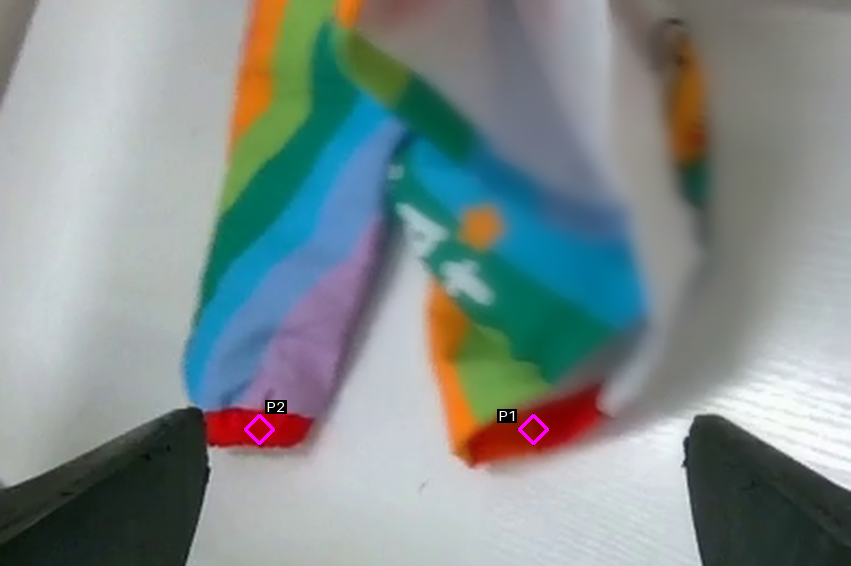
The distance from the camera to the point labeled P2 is 42.9 centimetres.
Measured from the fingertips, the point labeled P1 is 21.0 centimetres away.
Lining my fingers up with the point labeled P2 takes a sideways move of 10.5 centimetres left.
